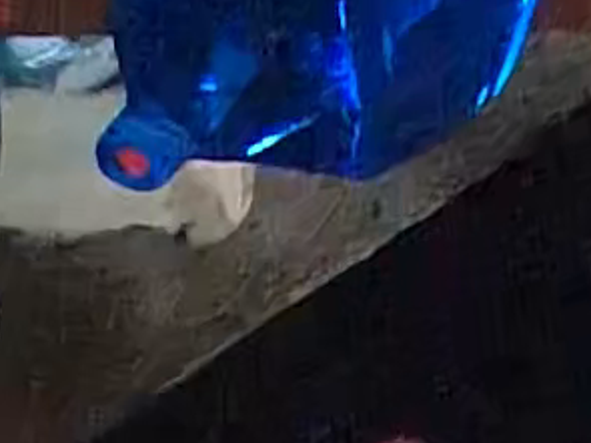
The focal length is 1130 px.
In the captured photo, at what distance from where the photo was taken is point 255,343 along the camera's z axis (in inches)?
48.56

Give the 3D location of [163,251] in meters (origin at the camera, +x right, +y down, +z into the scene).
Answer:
(-0.137, 0.031, 1.172)

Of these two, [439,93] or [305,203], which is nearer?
[439,93]

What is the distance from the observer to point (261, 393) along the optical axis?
1236 millimetres

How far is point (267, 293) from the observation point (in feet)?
3.96

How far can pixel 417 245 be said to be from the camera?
118.9 centimetres

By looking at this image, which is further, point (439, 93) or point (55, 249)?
point (55, 249)

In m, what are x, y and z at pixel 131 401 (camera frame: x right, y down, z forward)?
(-0.178, 0.196, 1.226)

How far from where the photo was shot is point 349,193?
3.772 ft

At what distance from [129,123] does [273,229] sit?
2.105ft

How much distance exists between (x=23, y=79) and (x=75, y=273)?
982 millimetres

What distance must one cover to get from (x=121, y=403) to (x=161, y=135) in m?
0.74

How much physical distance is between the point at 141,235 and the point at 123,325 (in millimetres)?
124

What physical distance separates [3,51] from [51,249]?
914 millimetres

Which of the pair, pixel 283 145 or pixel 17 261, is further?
pixel 17 261

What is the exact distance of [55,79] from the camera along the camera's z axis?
1998 millimetres

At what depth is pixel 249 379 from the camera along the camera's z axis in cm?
123.8

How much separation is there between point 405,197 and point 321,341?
18.5 centimetres

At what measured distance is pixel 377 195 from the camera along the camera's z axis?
1.16 meters

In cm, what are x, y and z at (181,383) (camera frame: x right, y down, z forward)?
(-12.6, 17.8, 124.4)

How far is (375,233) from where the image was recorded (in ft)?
3.89
